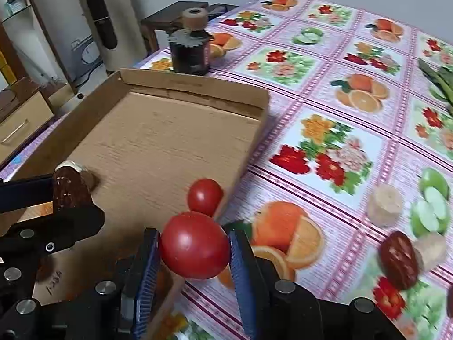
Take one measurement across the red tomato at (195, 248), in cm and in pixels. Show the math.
Real size ≈ 2.9 cm
Opposite edges: (195, 211), (195, 278)
Apparent size = 278 - 211 = 67 px
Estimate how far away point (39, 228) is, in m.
0.108
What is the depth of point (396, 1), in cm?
75.0
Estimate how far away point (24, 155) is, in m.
0.321
